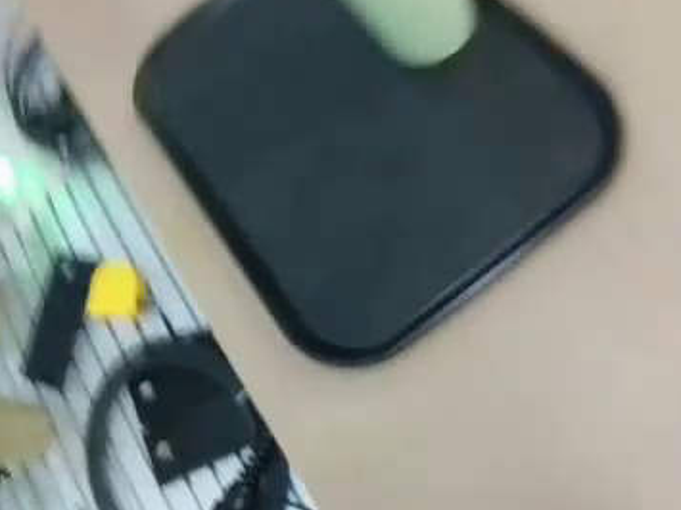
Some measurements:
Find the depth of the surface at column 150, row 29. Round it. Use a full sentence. Relative to the camera, the surface at column 150, row 29 sits at a depth of 58 cm.
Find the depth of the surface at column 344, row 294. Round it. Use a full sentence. Relative to the camera, the surface at column 344, row 294 sits at a depth of 45 cm.
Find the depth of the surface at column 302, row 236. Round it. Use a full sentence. Relative to the camera, the surface at column 302, row 236 sits at a depth of 47 cm.
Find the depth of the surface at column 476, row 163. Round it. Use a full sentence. Relative to the camera, the surface at column 476, row 163 sits at a depth of 44 cm.
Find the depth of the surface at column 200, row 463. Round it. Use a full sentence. Relative to the camera, the surface at column 200, row 463 sits at a depth of 60 cm.
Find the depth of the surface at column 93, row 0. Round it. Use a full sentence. Relative to the camera, the surface at column 93, row 0 sits at a depth of 63 cm.
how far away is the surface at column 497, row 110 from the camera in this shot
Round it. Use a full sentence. The depth of the surface at column 497, row 110 is 44 cm.
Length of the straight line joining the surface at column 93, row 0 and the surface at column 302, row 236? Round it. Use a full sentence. The surface at column 302, row 236 lies at a distance from the surface at column 93, row 0 of about 36 cm.
